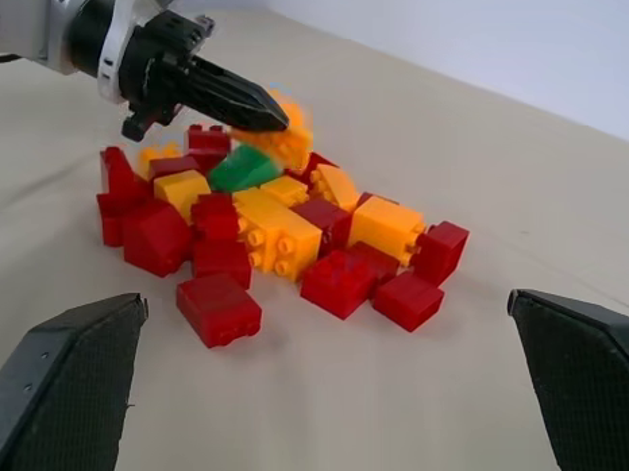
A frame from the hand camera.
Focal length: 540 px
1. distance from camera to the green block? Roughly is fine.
Roughly 35 centimetres.
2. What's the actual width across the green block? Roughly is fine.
Roughly 4 centimetres.
